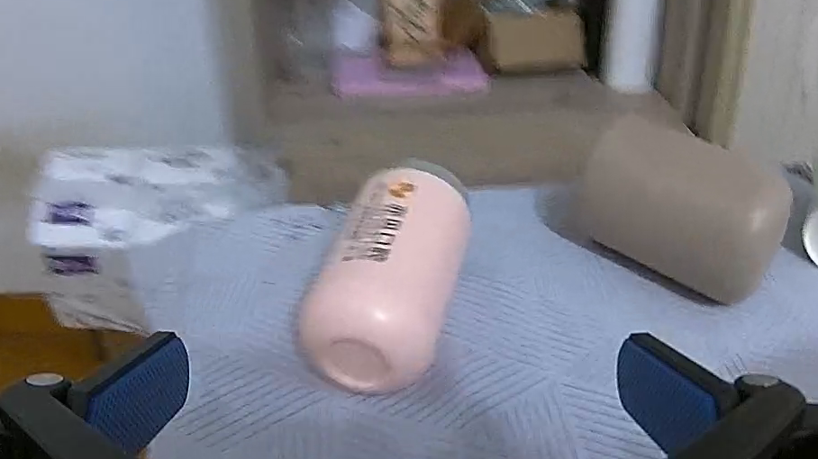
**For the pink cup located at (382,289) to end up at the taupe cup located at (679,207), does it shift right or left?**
Right

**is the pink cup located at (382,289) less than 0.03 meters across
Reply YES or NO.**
NO

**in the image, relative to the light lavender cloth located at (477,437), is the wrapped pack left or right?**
Left

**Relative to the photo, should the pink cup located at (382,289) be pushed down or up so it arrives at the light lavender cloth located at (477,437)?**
Down

